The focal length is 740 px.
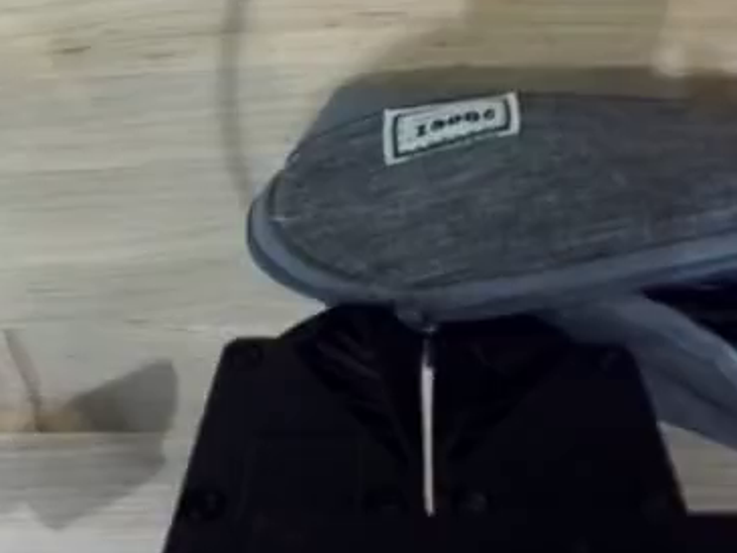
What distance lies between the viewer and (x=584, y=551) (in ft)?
0.315

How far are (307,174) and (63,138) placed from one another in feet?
0.326

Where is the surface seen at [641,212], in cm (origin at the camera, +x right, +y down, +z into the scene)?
(6.8, -1.6, 18.0)

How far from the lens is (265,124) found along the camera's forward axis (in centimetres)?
24.8

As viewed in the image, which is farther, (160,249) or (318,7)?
(160,249)

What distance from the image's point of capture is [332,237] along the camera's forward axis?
0.661ft

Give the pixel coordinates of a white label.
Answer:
(447,130)

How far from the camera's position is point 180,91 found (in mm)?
249

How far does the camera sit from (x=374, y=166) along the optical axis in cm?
21.0

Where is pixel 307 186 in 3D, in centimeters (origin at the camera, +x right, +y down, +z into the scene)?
(-1.7, -2.6, 21.5)

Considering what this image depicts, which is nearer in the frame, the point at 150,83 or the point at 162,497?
the point at 150,83

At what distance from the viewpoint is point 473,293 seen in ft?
0.588

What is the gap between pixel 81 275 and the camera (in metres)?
0.280

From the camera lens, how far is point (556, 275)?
6.98 inches

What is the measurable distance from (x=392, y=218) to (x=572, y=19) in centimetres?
8.7

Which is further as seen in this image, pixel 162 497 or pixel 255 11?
pixel 162 497

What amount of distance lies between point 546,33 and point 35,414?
242 mm

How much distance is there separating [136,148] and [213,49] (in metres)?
0.045
